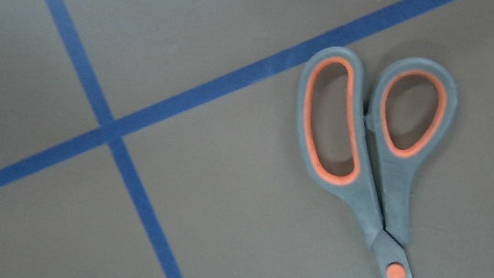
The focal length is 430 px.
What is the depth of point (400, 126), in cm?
21.7
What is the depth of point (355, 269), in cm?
23.3
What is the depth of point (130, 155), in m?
0.24
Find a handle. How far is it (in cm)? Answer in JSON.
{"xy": [353, 187], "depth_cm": 21.7}
